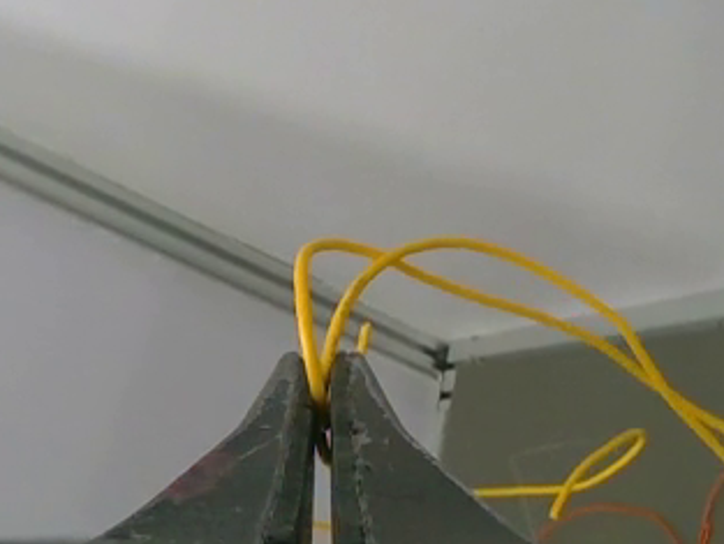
Q: What's the straight distance from the point at (322, 417) over to the point at (392, 82)? (in m) Reply in plain English.
A: approx 0.43 metres
Q: The point at (61, 297) — depth? (in m) Reply in plain English.
A: The depth is 0.72 metres.
Q: Give the depth of the point at (322, 417) relative to the camera. (in m) Reply in plain English.
A: That's 0.12 metres.
Q: Of the two, the point at (225, 299) and the point at (528, 225), which is closest to the camera? Reply in plain English.
A: Should be the point at (528, 225).
Q: Is the point at (570, 221) or the point at (392, 82) the nearer one? Reply in plain English.
A: The point at (392, 82) is closest.
